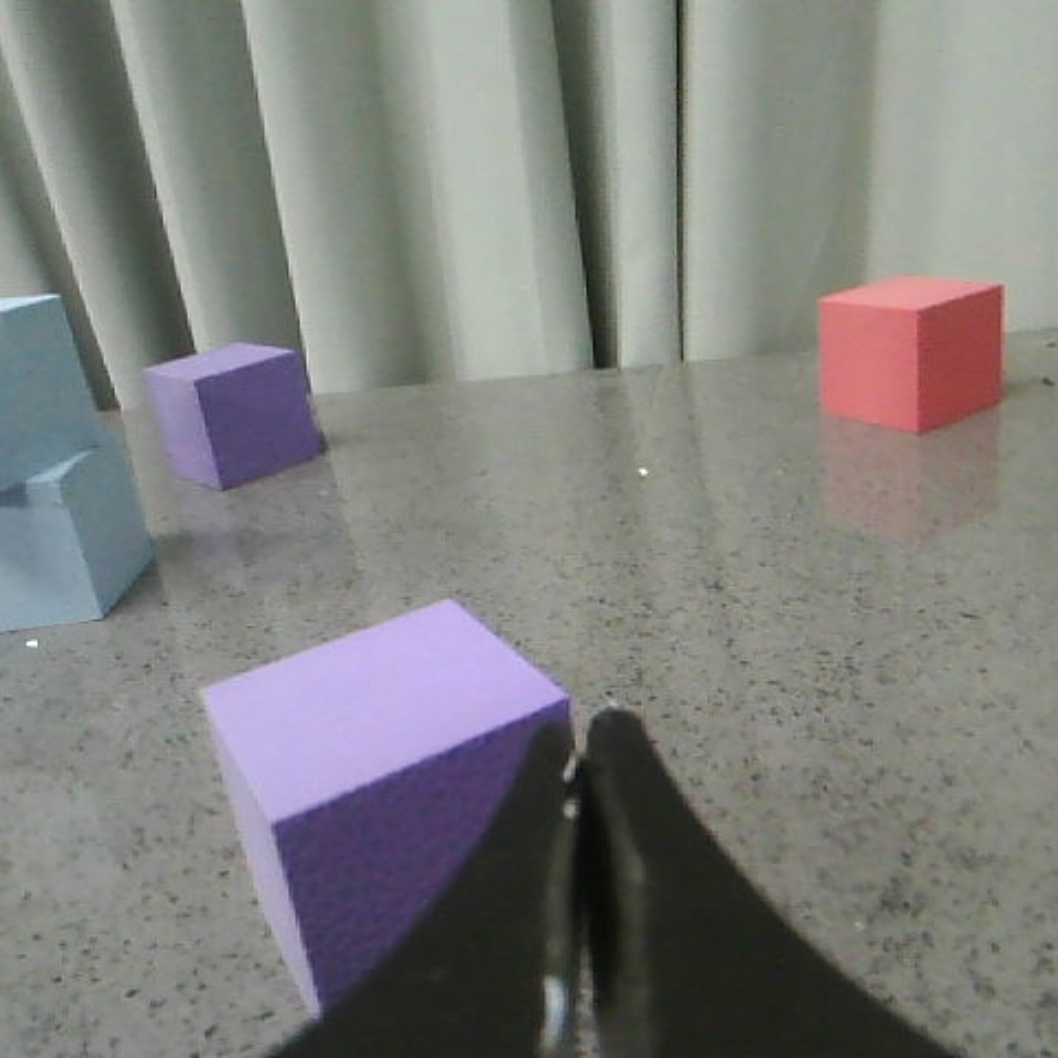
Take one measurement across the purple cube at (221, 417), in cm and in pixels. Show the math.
Real size ≈ 7.9 cm
Opposite edges: (161, 434), (306, 395)
Size in the image = √((306 − 161)² + (434 − 395)²) = 150 px
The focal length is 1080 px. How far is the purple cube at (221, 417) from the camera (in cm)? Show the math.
Distance = focal length × real size ÷ size in the image = 1080 × 7.9 ÷ 150 = 56.9 cm
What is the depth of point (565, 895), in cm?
8.1
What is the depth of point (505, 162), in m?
0.663
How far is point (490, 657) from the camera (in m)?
0.235
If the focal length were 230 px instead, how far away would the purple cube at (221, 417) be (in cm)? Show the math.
Distance = focal length × real size ÷ size in the image = 230 × 7.9 ÷ 150 = 12.1 cm
